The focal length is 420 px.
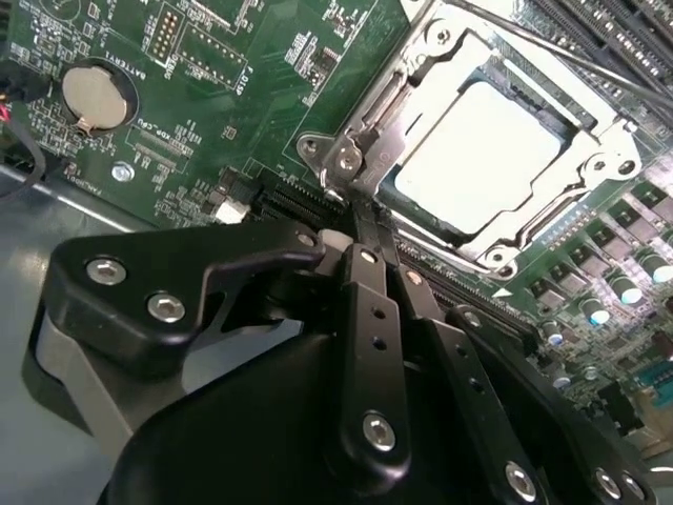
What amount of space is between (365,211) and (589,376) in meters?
0.149

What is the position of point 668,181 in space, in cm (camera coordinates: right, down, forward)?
(11.8, -2.4, 14.5)

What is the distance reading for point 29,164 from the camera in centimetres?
14.4

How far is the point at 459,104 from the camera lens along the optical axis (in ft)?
0.413

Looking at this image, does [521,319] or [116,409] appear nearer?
[116,409]

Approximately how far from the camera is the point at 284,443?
0.062 meters

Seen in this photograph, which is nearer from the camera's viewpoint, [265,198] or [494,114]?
[494,114]

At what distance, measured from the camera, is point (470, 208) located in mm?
147

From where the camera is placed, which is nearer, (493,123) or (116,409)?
(116,409)

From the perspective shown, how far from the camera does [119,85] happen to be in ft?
0.426

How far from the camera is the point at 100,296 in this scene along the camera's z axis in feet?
0.216

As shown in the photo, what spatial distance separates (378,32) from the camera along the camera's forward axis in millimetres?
122

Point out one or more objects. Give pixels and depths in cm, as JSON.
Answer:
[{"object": "silver cpu cover", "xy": [606, 158], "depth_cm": 13.6}, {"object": "thin metal lever rod", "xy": [568, 58], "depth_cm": 12.3}, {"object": "coin battery", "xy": [94, 94], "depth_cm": 13.0}]

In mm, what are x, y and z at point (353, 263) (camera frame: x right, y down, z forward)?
(5, 3, 111)

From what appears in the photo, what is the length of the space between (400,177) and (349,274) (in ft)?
0.163

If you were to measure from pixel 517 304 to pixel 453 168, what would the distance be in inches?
3.09

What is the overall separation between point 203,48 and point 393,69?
0.058m

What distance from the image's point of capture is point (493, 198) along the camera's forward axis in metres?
0.144
